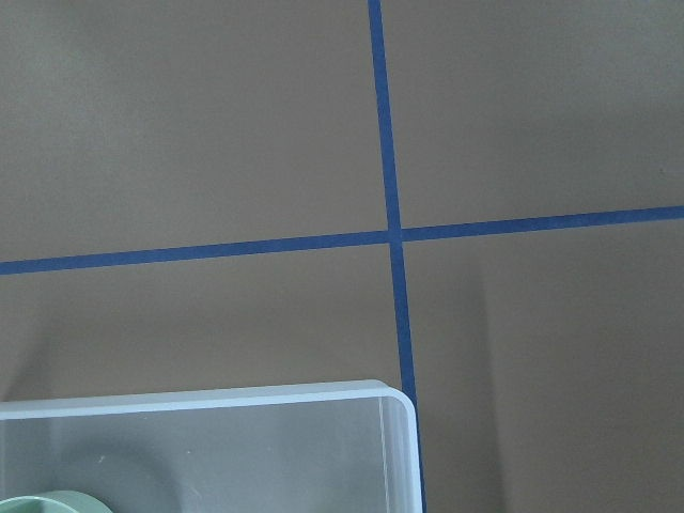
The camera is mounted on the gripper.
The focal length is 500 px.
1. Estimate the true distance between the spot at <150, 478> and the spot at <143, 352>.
9.3 centimeters
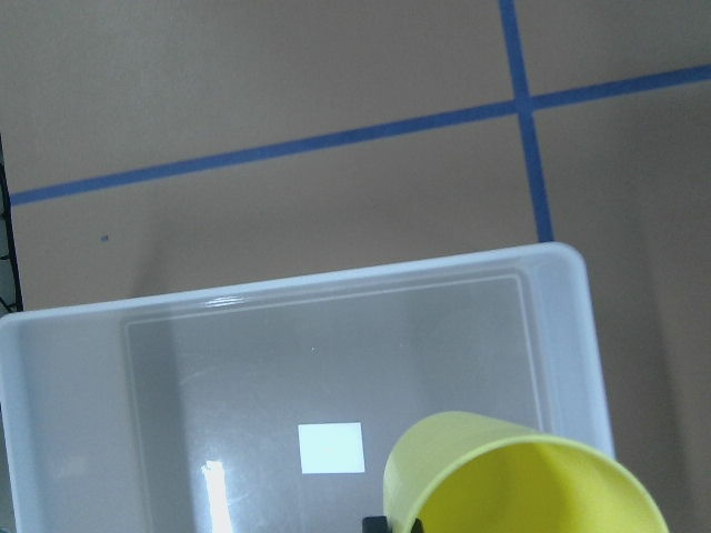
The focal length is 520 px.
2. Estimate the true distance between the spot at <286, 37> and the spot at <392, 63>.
8.0 centimeters
